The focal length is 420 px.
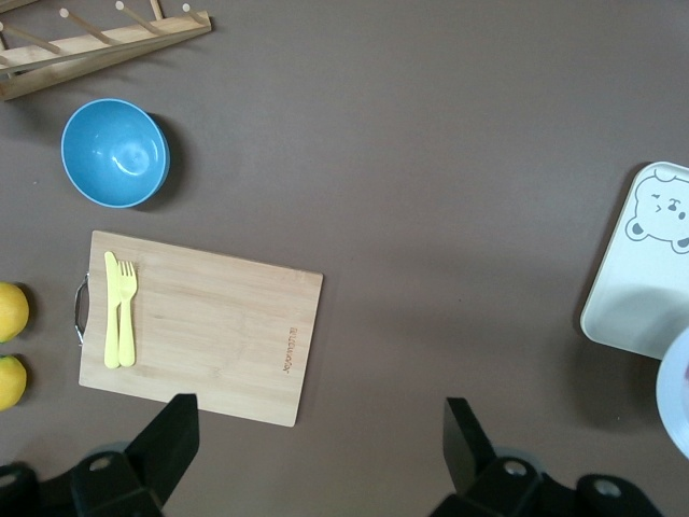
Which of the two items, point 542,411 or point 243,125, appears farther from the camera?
point 542,411

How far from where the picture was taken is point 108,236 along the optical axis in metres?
0.581

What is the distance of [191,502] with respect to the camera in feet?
2.163

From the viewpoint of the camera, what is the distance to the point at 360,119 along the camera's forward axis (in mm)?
563

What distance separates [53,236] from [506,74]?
2.196 feet

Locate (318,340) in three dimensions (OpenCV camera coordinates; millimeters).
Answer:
(-44, 114, 614)

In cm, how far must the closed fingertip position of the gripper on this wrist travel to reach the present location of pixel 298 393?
47.5

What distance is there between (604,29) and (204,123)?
21.46 inches

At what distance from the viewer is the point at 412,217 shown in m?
0.584

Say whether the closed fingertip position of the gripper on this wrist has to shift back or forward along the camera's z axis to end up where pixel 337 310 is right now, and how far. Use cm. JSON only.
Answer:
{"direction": "forward", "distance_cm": 44.2}

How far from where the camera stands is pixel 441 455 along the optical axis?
25.30 inches

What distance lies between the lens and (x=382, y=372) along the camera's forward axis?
622mm

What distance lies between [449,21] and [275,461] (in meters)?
0.680

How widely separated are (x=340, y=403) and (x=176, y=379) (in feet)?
0.810

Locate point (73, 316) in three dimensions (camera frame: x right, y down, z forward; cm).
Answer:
(-40.4, 7.8, 61.0)

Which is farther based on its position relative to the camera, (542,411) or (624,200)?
(542,411)

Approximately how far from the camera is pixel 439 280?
1.963 ft

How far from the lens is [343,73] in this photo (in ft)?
1.817

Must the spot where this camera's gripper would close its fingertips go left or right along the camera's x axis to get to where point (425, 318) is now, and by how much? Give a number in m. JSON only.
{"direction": "right", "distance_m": 0.124}

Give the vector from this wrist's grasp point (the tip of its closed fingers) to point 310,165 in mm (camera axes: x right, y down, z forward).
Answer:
(-41, -196, 409)

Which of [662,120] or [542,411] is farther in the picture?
[542,411]

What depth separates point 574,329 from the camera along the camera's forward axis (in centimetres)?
60.9

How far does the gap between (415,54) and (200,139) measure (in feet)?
1.017

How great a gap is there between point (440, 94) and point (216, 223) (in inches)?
13.94

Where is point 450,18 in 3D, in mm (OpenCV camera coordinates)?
(134, -319, 541)
